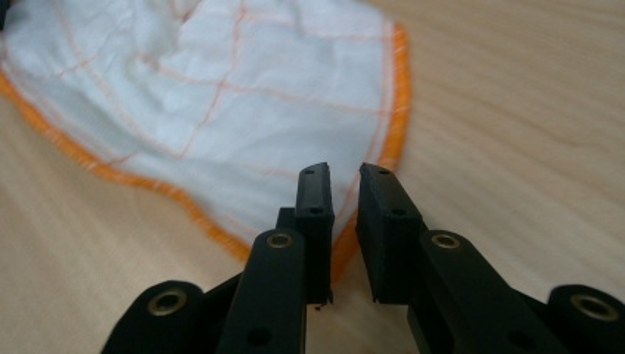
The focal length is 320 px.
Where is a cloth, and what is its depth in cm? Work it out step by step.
Pixel: (198, 96)
Edges: (40, 130), (403, 130)
Size in pixels = 403 − 40 = 363 px
True size ≈ 18.3 cm
Distance = focal length × true size / size in pixels = 320 × 18.3 / 363 = 16.1 cm
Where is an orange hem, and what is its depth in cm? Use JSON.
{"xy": [345, 244], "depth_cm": 11.3}
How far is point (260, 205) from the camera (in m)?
0.133
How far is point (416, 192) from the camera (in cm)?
13.0
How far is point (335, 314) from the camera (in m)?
0.113
